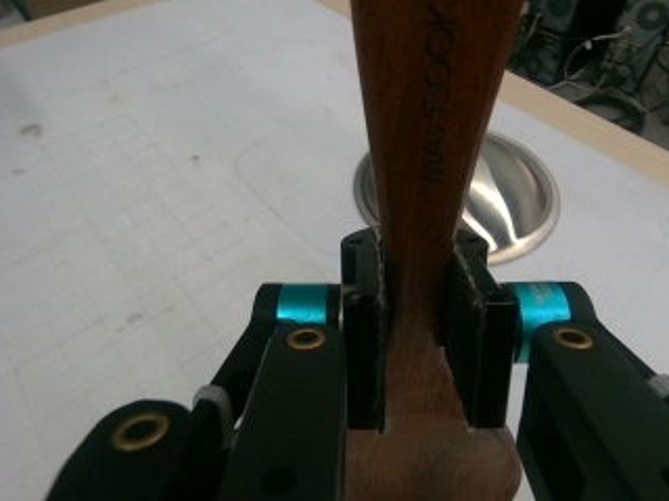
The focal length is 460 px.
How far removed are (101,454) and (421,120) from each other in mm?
60

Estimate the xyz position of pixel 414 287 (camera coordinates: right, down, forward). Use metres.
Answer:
(0.016, 0.007, 0.091)

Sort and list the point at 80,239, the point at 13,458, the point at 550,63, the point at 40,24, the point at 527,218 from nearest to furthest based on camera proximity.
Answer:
the point at 13,458
the point at 527,218
the point at 80,239
the point at 40,24
the point at 550,63

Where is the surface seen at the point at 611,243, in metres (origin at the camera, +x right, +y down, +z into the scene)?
(0.181, -0.005, 0.285)

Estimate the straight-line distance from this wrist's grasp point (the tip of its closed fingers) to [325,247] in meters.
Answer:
0.19

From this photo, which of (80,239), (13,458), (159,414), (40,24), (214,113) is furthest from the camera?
(40,24)

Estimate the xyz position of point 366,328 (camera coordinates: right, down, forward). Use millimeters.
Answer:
(6, 13, 76)

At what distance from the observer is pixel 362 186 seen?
0.33 m

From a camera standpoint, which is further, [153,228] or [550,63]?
[550,63]

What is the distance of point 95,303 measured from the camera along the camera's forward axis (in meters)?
0.28

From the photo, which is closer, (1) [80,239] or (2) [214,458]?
(2) [214,458]

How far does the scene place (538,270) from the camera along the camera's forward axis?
0.903ft

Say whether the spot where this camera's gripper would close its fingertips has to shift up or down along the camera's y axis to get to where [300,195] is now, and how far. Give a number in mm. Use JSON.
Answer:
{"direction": "up", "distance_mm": 47}

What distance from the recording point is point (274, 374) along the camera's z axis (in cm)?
6.1

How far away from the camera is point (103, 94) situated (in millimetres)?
436

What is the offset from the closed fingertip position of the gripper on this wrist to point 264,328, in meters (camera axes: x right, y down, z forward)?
(-0.028, 0.008, -0.030)

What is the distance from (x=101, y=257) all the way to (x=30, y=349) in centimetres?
6.8

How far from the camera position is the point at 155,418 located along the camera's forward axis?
58 mm

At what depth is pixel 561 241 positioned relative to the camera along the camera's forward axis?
28.8 cm

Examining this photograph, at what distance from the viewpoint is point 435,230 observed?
8.3 cm

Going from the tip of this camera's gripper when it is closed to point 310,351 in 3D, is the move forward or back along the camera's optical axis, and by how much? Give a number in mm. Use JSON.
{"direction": "back", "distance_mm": 46}

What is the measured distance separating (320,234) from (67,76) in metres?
0.34

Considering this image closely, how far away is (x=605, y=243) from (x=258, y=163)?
0.26 metres

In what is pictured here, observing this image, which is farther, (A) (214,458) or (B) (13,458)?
(B) (13,458)

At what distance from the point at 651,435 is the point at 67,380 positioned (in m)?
0.27

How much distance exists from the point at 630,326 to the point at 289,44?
0.41 metres

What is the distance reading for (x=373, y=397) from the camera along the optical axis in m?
0.08
